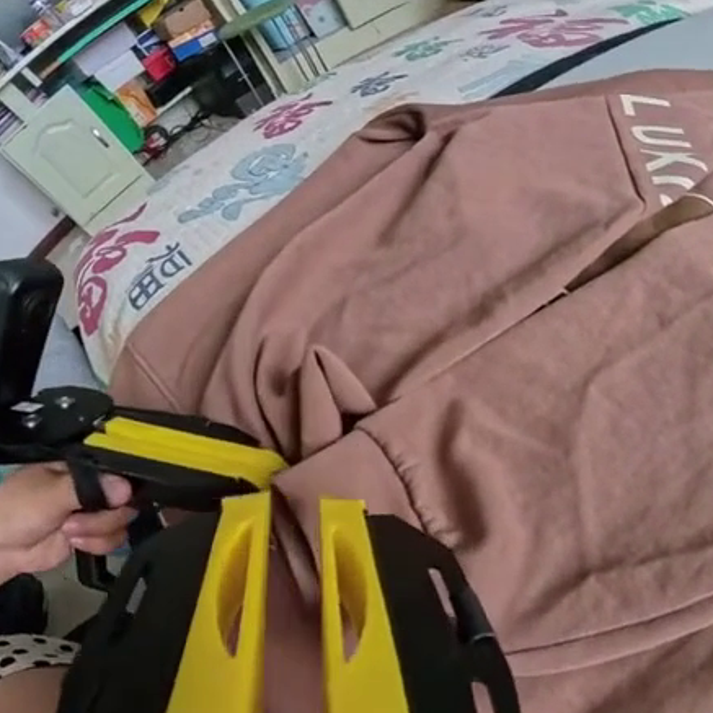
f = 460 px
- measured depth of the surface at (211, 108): 238 centimetres
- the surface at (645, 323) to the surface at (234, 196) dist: 49 centimetres
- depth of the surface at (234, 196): 58 centimetres
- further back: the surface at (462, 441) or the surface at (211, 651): the surface at (462, 441)
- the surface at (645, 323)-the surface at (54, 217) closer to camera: the surface at (645, 323)
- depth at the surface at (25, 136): 173 centimetres
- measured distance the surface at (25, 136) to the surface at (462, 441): 239 centimetres
